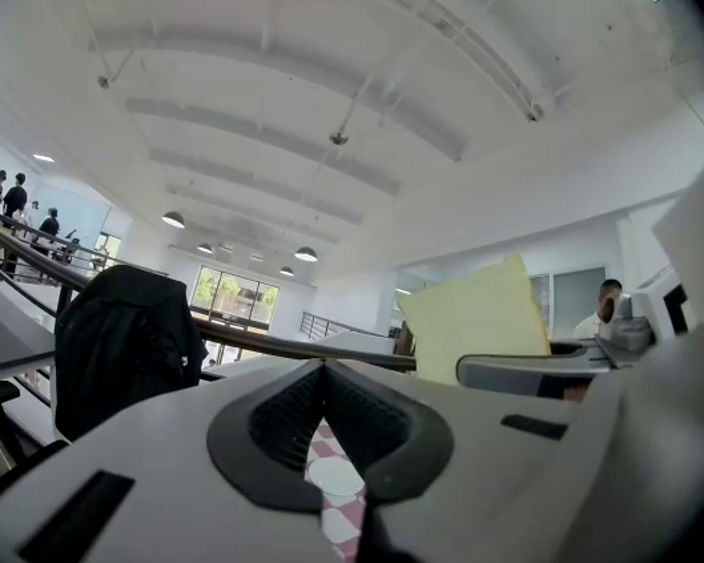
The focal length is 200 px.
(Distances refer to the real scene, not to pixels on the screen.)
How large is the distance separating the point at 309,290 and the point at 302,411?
6565mm

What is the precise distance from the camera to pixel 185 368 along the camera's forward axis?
1.346 feet

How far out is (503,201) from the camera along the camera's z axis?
189.3 cm

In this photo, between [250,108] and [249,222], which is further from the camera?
[249,222]

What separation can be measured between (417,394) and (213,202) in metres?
5.59

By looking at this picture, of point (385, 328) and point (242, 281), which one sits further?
point (242, 281)

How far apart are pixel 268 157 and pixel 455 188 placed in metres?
3.15

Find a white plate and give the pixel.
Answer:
(336,477)

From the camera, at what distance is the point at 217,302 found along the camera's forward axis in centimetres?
541.0

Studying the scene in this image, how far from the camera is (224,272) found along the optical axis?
5501mm

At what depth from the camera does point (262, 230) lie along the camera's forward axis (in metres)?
5.34

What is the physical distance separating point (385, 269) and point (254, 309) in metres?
4.40

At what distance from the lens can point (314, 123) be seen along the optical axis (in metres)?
2.34

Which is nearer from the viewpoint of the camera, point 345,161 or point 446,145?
point 446,145

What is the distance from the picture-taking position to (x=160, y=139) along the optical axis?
224.7cm

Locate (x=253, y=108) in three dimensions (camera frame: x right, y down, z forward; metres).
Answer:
(-1.344, -2.490, 2.050)

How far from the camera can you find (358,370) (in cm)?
9.8

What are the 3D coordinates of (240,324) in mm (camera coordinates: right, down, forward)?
(-3458, 1401, 5653)
